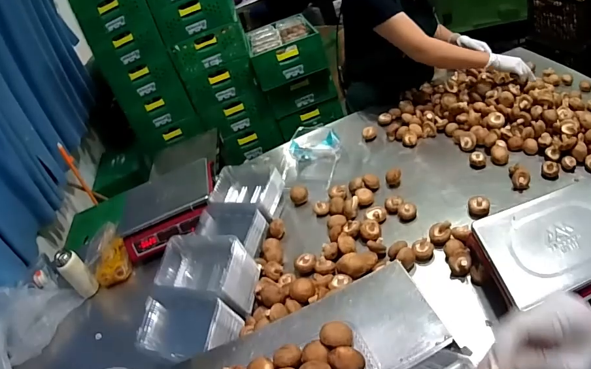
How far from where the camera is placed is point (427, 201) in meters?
0.932

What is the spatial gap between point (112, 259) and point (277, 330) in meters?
0.667

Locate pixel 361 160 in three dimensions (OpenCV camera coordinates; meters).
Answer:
(0.185, -0.068, 1.124)

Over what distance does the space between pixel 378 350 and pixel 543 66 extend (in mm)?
1273

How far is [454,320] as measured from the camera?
752 millimetres

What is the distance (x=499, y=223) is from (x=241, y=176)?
0.673m

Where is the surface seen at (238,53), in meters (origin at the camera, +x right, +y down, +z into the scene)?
(-0.301, -0.668, 1.971)

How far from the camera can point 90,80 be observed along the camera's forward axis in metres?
2.654

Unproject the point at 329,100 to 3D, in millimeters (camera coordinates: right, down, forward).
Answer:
(185, -463, 2184)

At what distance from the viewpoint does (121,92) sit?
2.017 metres

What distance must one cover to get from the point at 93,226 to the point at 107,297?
2.594ft

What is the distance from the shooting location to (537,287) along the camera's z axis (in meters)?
0.564

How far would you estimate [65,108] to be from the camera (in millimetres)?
2127

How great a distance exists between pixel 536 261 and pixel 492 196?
11.90 inches

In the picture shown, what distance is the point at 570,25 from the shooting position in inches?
61.32

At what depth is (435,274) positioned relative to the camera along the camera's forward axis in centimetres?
78.9

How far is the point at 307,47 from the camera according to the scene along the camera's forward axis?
1.985 meters
